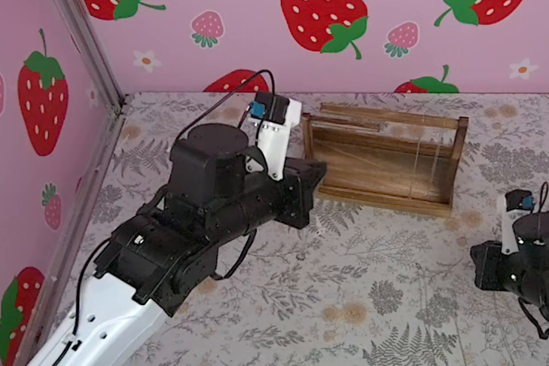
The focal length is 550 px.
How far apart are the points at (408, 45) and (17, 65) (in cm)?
73.7
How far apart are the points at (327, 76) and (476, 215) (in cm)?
45.2
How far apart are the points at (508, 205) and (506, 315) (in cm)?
23.4
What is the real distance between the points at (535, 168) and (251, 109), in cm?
72.3
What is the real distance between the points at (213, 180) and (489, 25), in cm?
79.9
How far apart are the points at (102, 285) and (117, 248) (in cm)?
3.4
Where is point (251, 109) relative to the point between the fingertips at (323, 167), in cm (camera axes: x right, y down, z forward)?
-7.0, -6.5, -11.9
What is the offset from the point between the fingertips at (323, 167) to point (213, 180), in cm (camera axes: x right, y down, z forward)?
-9.2, 0.5, -19.3
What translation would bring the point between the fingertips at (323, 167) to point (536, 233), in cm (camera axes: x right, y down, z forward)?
26.0, 7.8, -3.2
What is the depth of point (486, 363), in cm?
87.2
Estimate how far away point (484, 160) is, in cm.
113.5
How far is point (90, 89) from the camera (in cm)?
119.1
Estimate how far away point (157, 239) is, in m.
0.486
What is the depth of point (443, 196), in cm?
103.4
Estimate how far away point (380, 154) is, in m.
1.130
